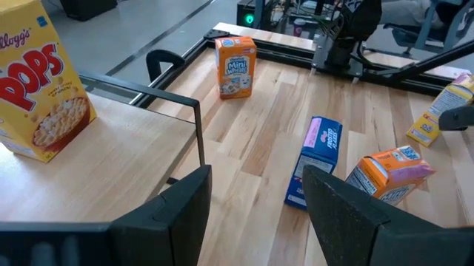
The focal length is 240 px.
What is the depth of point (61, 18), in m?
2.968
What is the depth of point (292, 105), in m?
0.536
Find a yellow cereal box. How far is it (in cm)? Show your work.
Pixel: (47, 109)
Endpoints: (47, 16), (47, 160)
Size in the image = 160 - 16 = 144 px
Physical size ≈ 12.5 cm
Distance = focal length × physical size / size in the image = 240 × 12.5 / 144 = 20.8 cm
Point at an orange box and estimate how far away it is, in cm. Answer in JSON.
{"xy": [390, 172], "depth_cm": 25.9}
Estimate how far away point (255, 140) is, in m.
0.457
